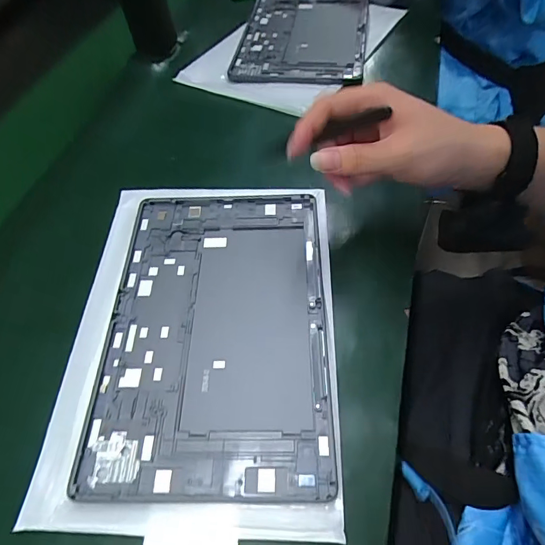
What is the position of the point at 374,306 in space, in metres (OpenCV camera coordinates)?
(0.083, 0.028, 0.334)

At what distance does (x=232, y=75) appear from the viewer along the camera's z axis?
0.53 meters

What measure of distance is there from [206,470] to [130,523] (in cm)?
5.2

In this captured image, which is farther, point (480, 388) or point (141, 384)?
point (480, 388)

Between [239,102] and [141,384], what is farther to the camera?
[239,102]

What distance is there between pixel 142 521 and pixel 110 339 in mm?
130

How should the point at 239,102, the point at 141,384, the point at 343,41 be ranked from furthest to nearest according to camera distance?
the point at 343,41 → the point at 239,102 → the point at 141,384

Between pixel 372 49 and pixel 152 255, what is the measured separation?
39.9cm

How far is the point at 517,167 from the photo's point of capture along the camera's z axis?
30.2cm

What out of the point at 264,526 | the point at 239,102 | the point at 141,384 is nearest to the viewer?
the point at 264,526

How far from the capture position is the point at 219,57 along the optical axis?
1.784 feet

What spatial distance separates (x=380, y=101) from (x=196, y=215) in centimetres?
19.3

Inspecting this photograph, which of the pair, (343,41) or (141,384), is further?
(343,41)

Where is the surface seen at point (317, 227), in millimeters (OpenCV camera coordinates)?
(41, -41, 378)

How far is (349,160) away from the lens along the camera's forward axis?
0.910ft

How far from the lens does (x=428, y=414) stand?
0.40 m

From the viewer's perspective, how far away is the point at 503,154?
295mm

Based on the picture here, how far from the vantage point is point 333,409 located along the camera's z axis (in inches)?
11.06

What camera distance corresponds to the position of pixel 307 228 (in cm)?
37.7

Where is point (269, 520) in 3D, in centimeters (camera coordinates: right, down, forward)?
(-0.2, 14.8, 24.5)

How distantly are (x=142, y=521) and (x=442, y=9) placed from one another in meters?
0.70

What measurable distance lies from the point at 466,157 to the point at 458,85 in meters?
0.45

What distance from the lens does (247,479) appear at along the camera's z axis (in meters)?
0.26
